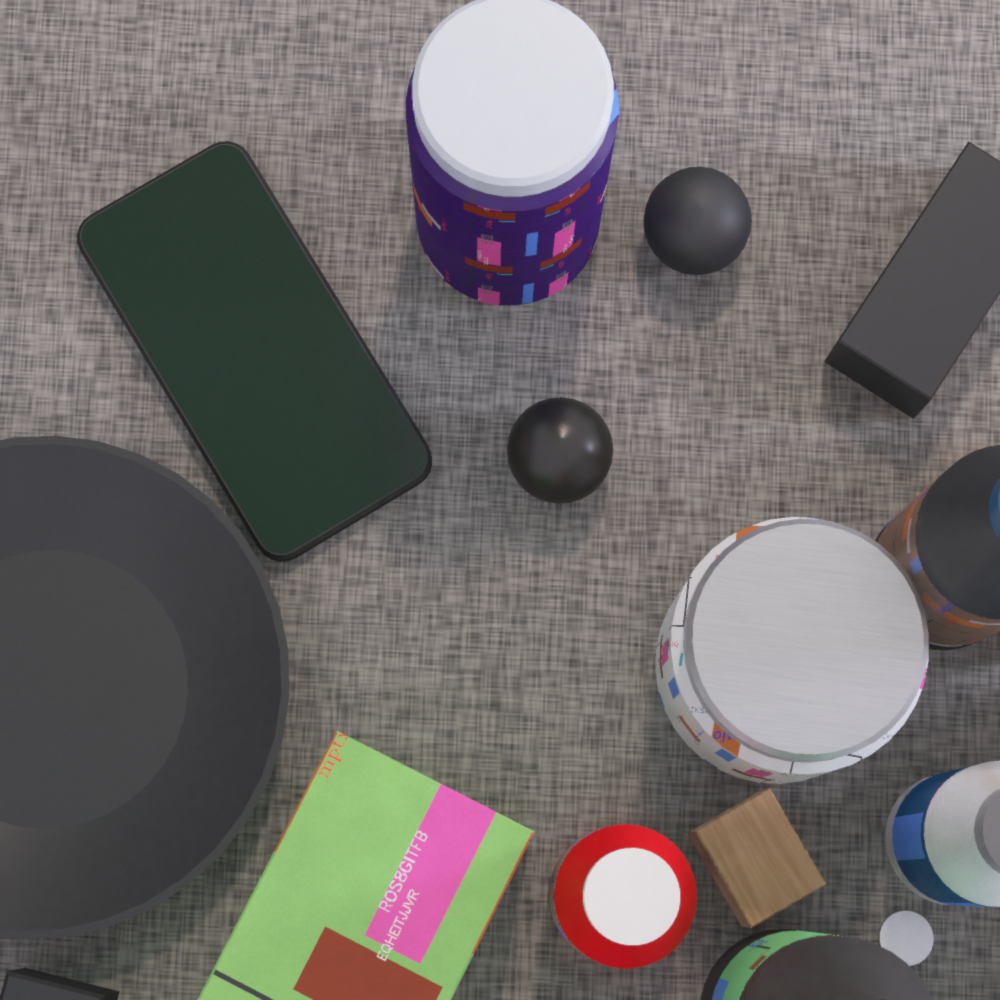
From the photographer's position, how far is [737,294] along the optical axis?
877 mm

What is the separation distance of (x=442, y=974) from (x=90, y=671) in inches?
7.05

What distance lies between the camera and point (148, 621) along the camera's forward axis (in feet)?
2.79

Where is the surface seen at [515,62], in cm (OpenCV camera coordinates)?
(0.5, -13.8, 73.6)

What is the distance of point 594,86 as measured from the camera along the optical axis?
73.5cm

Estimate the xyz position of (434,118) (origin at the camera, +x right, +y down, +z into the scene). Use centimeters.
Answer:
(-2.1, -12.0, 73.2)

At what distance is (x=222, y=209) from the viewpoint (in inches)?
34.36

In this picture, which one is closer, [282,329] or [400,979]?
[400,979]

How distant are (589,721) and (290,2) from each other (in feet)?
0.98

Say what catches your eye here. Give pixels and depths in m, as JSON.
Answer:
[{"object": "bottle", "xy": [623, 896], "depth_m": 0.731}, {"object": "coin", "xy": [907, 936], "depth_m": 0.837}]

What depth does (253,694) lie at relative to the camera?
32.81 inches

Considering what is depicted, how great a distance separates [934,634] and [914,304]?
0.12 m

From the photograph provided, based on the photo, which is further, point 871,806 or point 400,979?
point 871,806

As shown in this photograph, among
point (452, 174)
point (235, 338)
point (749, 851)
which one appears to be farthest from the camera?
point (235, 338)

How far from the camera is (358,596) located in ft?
2.81

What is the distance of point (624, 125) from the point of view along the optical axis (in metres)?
0.89

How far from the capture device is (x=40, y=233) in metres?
0.88

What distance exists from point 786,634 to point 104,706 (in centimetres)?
25.4
